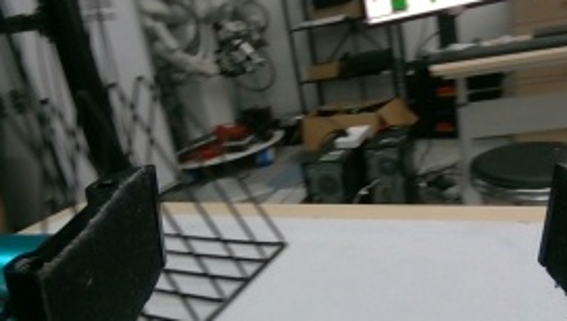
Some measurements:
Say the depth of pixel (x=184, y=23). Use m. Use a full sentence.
From the lens, pixel (x=184, y=23) is about 3.058 metres away.
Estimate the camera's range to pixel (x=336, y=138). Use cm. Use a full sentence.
Relative to the camera, pixel (x=336, y=138) sits at a depth of 185.1 centimetres.
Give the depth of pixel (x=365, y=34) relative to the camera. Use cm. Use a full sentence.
The estimated depth of pixel (x=365, y=34) from the camera is 331.9 centimetres.
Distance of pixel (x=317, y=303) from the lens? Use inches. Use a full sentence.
In this image, the depth of pixel (x=317, y=303) is roughly 13.1 inches.
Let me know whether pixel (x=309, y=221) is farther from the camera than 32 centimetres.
yes
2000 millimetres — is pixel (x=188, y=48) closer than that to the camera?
no
